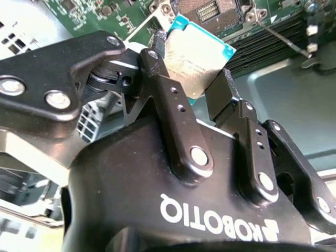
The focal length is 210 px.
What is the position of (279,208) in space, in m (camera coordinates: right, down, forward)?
(0.039, 0.029, 0.072)

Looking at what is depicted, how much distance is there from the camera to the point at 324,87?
0.201 m

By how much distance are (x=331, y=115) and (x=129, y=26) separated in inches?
8.43

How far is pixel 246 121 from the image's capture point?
0.309 feet

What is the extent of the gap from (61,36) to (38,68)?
22.5 centimetres

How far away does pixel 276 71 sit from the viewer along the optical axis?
0.245m

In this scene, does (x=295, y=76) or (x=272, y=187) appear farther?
(x=295, y=76)

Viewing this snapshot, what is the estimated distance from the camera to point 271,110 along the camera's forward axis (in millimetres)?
216

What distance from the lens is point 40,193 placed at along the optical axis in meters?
0.260

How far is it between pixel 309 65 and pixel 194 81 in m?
0.160

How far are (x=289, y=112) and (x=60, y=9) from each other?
0.254 m

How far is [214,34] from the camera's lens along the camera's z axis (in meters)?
0.224

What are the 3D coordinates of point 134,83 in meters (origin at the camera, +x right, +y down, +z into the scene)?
(-0.016, -0.020, 0.102)

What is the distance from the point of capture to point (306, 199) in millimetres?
80

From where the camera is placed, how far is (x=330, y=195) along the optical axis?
86 millimetres

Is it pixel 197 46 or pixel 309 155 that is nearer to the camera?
pixel 197 46

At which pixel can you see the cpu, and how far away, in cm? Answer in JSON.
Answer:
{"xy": [199, 50], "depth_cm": 12.8}
